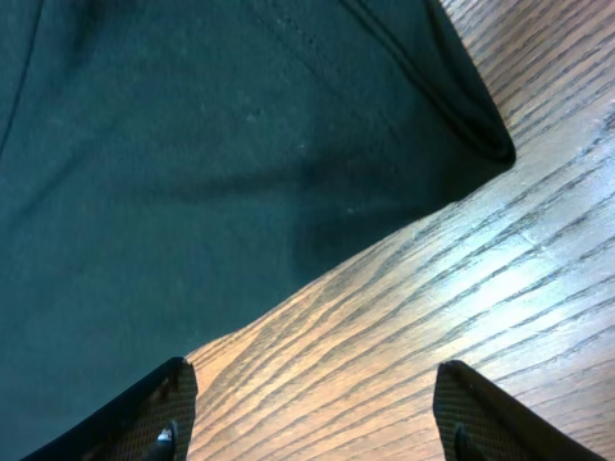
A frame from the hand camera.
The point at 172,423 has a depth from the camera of 8 cm.
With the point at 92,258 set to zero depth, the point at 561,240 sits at -6 cm.
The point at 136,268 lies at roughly 17 cm from the camera.
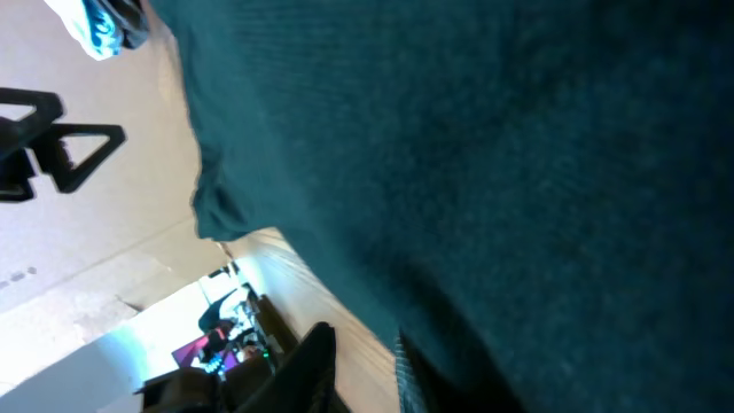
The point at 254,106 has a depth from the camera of 12 cm.
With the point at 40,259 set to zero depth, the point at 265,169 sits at -62 cm.
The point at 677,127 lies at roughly 4 cm from the camera.
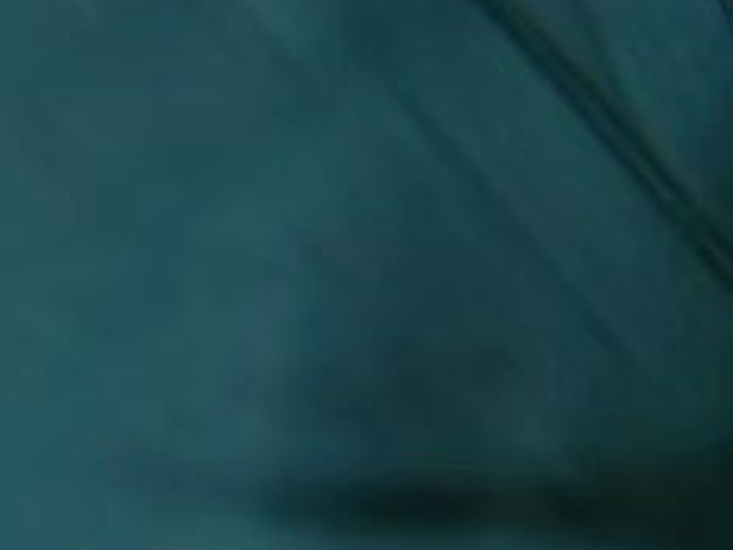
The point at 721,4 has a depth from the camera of 14 cm.
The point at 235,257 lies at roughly 18 cm from the camera.
